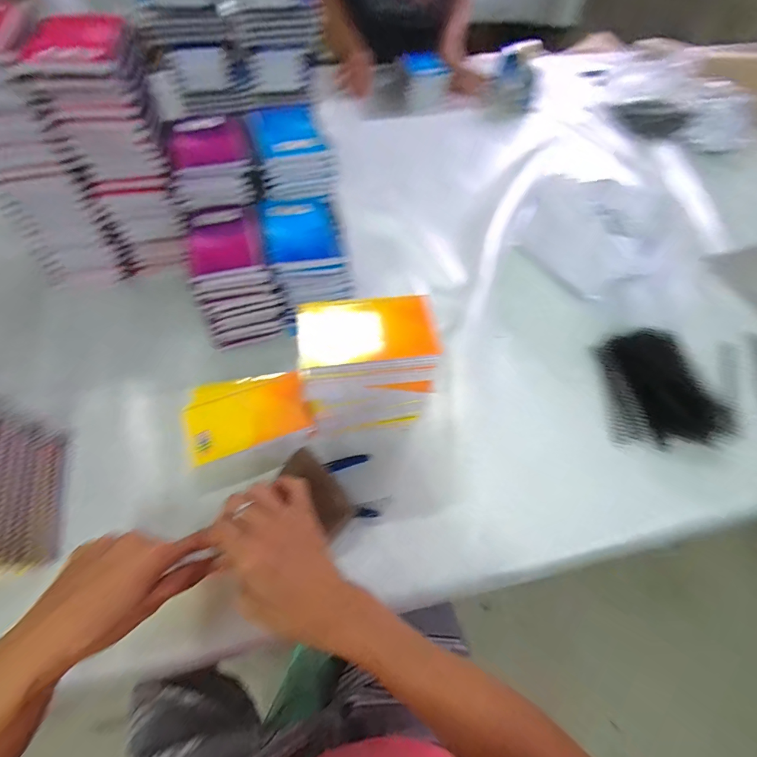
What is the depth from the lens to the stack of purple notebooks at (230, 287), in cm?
53.5
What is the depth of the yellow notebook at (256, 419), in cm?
45.2
